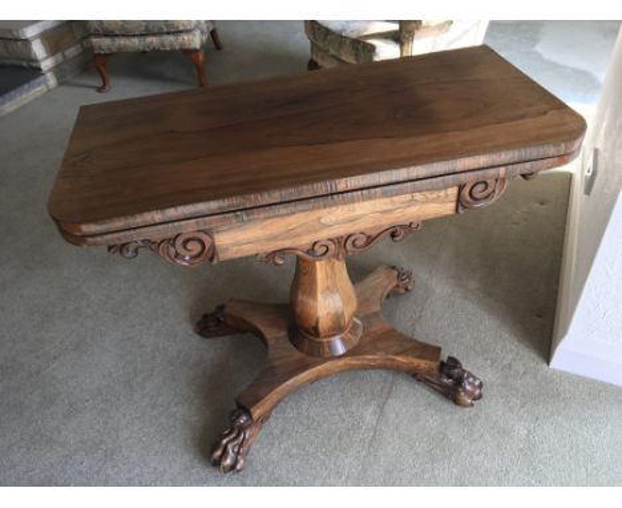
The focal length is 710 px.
Is the carved paw foot located at (455, 383) nearer the camera than the wooden table top located at (305, 138) is? Return a boolean.
=> false
Depth reading at the platform base located at (316, 367)?
=> 1.49 metres
How far back from the lens is the rosewood card table located at (312, 198)?
=> 1.13 metres
Give me the range from the camera to the surface at (481, 133).
=> 1.17 metres
